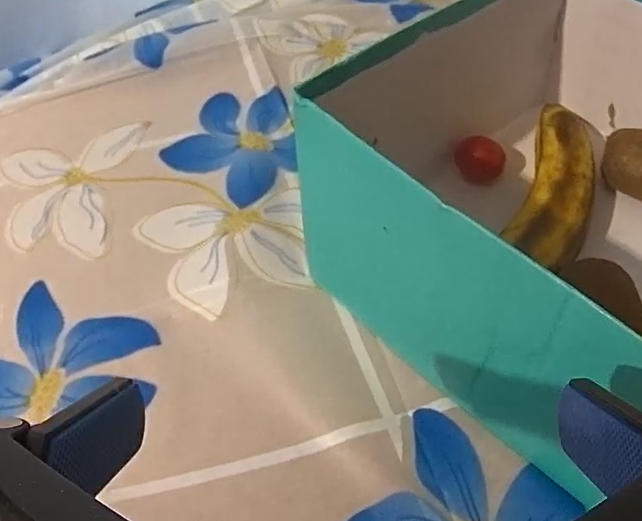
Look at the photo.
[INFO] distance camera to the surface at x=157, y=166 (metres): 0.379
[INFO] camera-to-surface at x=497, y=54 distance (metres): 0.328
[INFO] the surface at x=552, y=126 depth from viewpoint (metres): 0.342
